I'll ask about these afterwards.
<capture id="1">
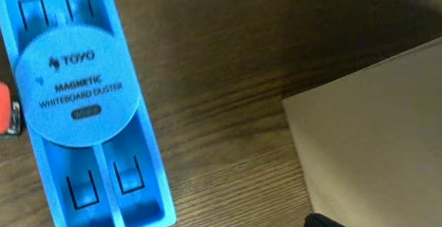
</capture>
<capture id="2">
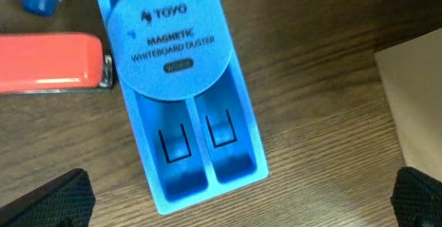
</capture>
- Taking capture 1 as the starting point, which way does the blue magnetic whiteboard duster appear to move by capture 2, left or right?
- right
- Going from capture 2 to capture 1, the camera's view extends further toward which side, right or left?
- right
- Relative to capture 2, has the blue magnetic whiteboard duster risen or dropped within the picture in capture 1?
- dropped
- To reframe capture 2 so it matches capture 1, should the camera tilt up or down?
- up
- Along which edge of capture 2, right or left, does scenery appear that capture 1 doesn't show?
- left
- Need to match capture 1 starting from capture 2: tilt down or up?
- up
